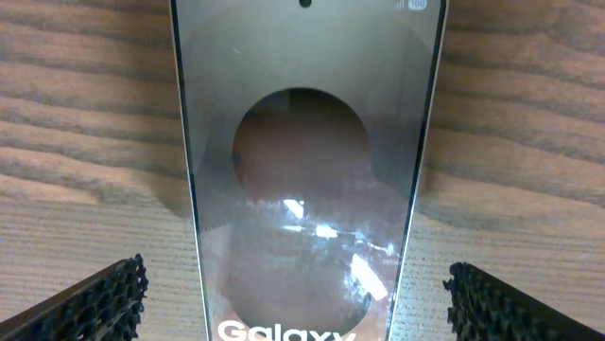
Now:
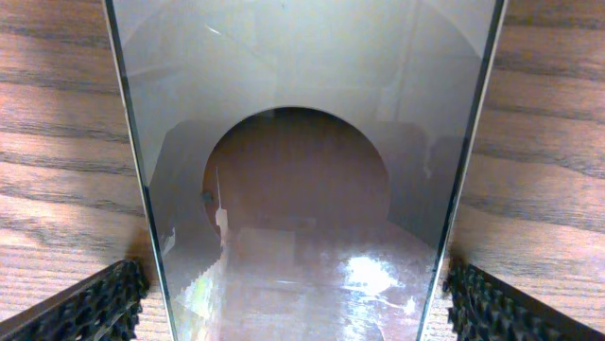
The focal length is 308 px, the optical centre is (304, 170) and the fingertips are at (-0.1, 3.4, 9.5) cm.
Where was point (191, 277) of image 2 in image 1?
[219, 225]
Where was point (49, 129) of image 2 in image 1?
[118, 108]
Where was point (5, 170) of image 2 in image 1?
[80, 140]
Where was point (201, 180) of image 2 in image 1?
[231, 145]
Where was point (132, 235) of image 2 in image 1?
[174, 194]
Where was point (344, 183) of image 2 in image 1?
[339, 150]
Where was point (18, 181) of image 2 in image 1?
[88, 149]
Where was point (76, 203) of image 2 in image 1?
[131, 167]
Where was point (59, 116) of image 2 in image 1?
[126, 99]
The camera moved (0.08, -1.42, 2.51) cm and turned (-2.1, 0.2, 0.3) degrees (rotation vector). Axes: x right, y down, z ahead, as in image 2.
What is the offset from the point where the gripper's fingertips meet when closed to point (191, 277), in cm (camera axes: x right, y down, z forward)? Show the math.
Same point in image 1: (219, 225)
Lens distortion: small
Corrected for the turn = (219, 225) rotated by (2.1, -0.2, -0.3) degrees = (219, 214)
Disparity in y = 214 - 277 = -63 px
Pixels from centre = 214 - 170 = 44 px
Depth = (focal length * move down - pixels from centre * move ahead) / disparity = (308 * (-1.42) - 44 * 2.51) / (-63) = (-437.36 - 110.44) / (-63) = -547.8 / (-63) = 8.7 cm
Right of the camera = (x - centre x) * depth / focal length = (191 - 304) * 8.7 / 308 = -3.2 cm
Down from the camera = (y - centre y) * depth / focal length = (277 - 170) * 8.7 / 308 = 3.0 cm
From the fingertips = (right, down, depth) - fingertips = (-3.2, 3.0, 8.7) - (-0.1, 3.4, 9.5) = (-3.1, -0.4, -0.8) cm
Is that point where the fingertips would close? maybe
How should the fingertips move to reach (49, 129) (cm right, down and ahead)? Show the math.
Same point in image 1: (118, 108)
Lens distortion: small
Corrected for the turn = (118, 108) rotated by (2.1, -0.2, -0.3) degrees = (115, 97)
Disparity in x = 115 - 49 = 66 px
Pixels from centre = 115 - 304 = -189 px
Depth = (focal length * move right - pixels from centre * move ahead) / disparity = (308 * 0.08 - (-189) * 2.51) / 66 = (24.64 - (-474.39)) / 66 = 499.03 / 66 = 7.6 cm
Right of the camera = (x - centre x) * depth / focal length = (49 - 304) * 7.6 / 308 = -6.3 cm
Down from the camera = (y - centre y) * depth / focal length = (129 - 170) * 7.6 / 308 = -1.0 cm
From the fingertips = (right, down, depth) - fingertips = (-6.3, -1.0, 7.6) - (-0.1, 3.4, 9.5) = (-6.2, -4.4, -1.9) cm
Is that point where the fingertips would close? no
